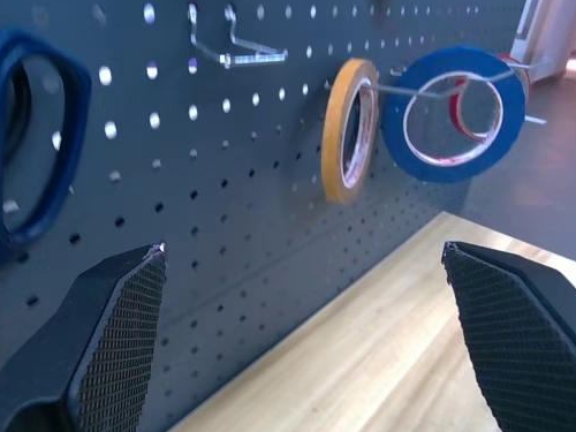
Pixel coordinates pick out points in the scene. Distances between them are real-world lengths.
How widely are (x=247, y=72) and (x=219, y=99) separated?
0.91 inches

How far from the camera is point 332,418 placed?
1.094 feet

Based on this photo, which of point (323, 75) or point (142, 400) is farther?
point (323, 75)

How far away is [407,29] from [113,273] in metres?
0.340

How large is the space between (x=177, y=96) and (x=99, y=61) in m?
0.043

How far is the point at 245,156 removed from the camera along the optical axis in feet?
0.876

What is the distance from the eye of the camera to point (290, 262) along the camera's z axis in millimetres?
358

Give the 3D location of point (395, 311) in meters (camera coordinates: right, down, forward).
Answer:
(0.104, 0.093, 0.444)

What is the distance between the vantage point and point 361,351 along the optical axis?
39.4 centimetres

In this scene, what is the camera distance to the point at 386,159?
42.4 centimetres

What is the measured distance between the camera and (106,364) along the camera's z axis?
0.067m

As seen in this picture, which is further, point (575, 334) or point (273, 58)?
point (273, 58)

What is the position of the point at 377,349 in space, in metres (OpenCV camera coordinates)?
(0.077, 0.116, 0.397)

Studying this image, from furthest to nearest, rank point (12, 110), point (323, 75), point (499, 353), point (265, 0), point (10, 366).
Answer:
point (323, 75), point (265, 0), point (12, 110), point (499, 353), point (10, 366)

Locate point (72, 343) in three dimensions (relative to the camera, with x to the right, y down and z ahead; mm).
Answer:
(-31, 18, 64)

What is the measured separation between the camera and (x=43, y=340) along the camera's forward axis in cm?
6.5

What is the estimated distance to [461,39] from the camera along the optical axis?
44.4 cm

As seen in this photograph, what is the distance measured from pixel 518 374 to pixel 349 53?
27.0cm

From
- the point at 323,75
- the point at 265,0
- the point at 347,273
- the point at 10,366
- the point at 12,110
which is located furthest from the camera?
the point at 347,273

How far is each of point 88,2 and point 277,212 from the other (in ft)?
0.599

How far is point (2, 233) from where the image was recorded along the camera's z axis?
0.146 m

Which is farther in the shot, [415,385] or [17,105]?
[415,385]

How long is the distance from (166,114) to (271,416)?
231 mm
